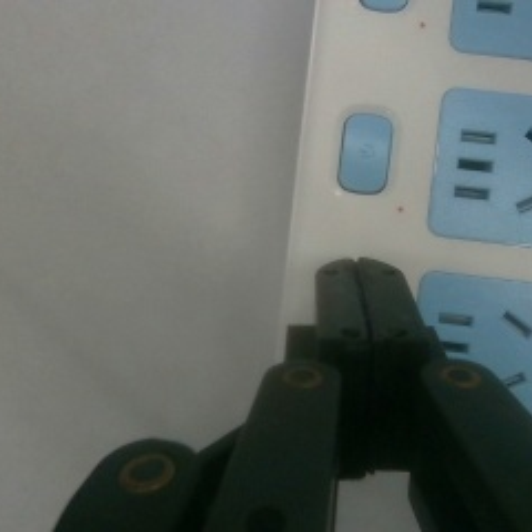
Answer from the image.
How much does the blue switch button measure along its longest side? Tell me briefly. About 18 mm.
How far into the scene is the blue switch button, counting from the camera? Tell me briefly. 112 mm.
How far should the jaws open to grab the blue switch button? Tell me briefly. Somewhere near 11 mm.
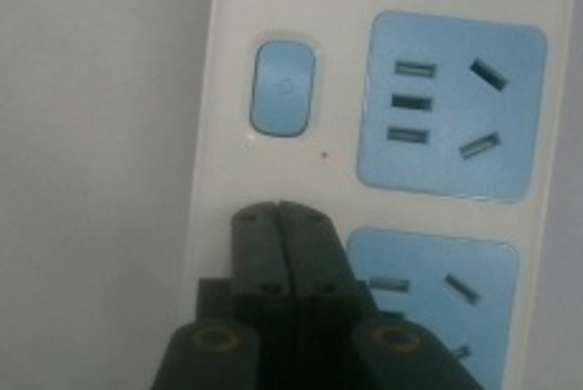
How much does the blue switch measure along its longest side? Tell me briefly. About 18 mm.
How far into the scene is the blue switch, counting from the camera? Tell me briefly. 108 mm.
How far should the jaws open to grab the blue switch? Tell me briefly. Somewhere near 11 mm.
